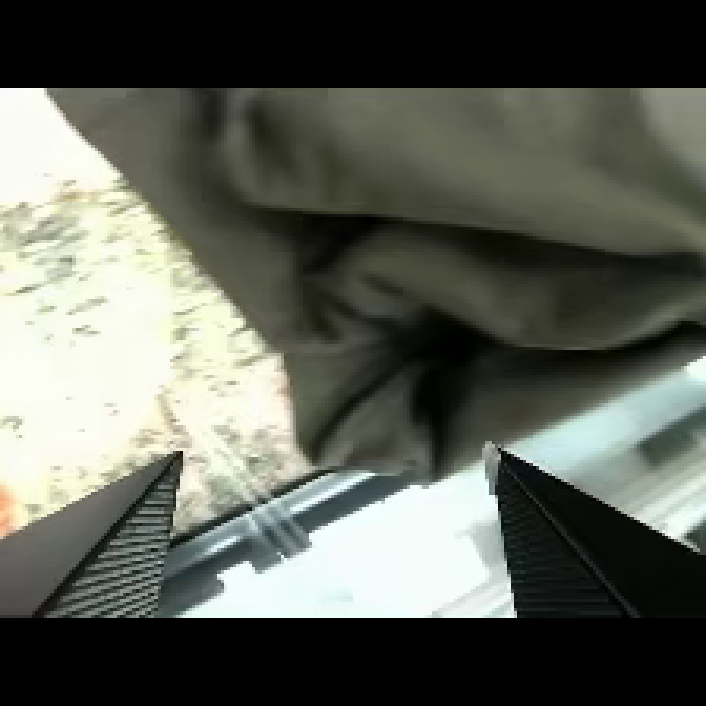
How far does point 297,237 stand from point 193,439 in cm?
9.9

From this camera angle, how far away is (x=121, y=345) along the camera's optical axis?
1.006 ft

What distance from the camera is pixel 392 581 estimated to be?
0.407m

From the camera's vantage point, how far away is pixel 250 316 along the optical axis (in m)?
0.330

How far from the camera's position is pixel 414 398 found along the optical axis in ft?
1.235

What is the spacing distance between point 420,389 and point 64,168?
193 mm

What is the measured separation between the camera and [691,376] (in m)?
0.475

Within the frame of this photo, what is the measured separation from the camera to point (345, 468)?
375 mm

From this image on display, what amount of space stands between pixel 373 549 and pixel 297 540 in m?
0.046

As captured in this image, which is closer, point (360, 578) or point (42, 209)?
point (42, 209)

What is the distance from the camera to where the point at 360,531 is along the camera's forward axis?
39.0 centimetres

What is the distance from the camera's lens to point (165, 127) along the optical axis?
28.9 cm

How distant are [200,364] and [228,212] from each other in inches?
2.58

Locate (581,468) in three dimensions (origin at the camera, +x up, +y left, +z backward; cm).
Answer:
(-6.2, -15.2, -45.7)

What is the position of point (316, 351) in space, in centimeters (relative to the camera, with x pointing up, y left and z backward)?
(0.6, 0.6, -34.5)

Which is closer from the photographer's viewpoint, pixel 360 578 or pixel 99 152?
pixel 99 152

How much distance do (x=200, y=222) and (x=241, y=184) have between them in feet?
0.075

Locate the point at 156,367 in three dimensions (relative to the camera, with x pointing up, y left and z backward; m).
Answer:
(-0.001, 0.072, -0.317)

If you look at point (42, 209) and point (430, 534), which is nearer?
point (42, 209)

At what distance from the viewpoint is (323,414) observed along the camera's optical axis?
0.360 meters

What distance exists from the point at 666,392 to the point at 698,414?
37mm
